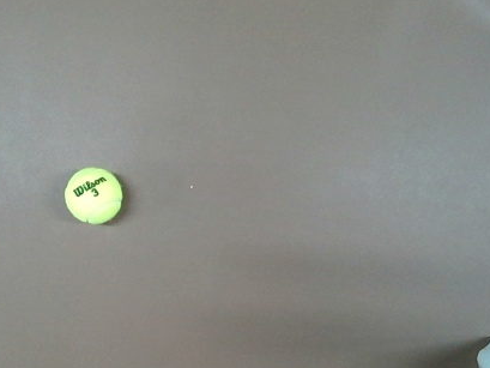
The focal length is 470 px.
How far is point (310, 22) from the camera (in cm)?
59.0
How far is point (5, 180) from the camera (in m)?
0.602
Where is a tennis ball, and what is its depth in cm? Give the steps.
Location: (95, 191)
Endpoints: (65, 195), (122, 195)
Span in pixels = 122 - 65 = 57 px
True span: about 6.8 cm
Depth = focal length * true span / span in pixels = 470 * 6.8 / 57 = 56.1 cm
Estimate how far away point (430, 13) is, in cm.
59.2
